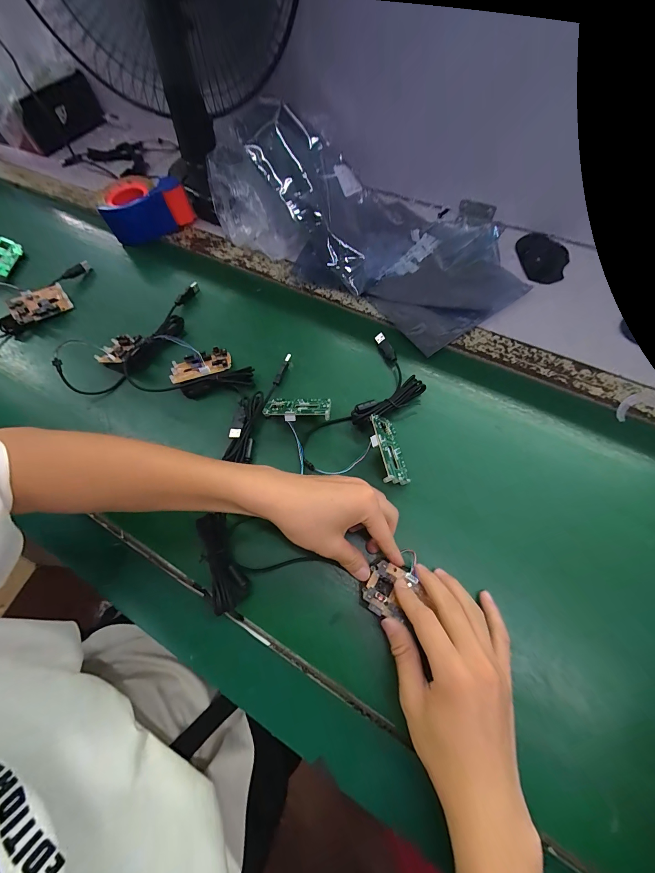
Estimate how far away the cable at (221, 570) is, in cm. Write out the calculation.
Opposite edges: (211, 513), (232, 612)
Actual size ≈ 10.5 cm
Size in pixels = √((232 - 211)² + (612 - 513)²) = 101 px
Focal length ≈ 320 px
Depth = focal length × actual size / size in pixels = 320 × 10.5 / 101 = 33.3 cm
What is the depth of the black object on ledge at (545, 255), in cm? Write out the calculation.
Opposite edges: (517, 257), (569, 257)
Actual size ≈ 8.2 cm
Size in pixels = 569 - 517 = 52 px
Depth = focal length × actual size / size in pixels = 320 × 8.2 / 52 = 50.5 cm
